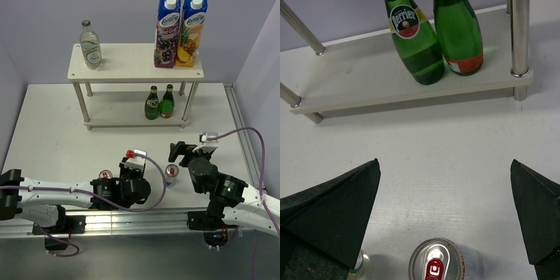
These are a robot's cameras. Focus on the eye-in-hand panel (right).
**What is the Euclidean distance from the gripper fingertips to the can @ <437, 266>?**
10.8cm.

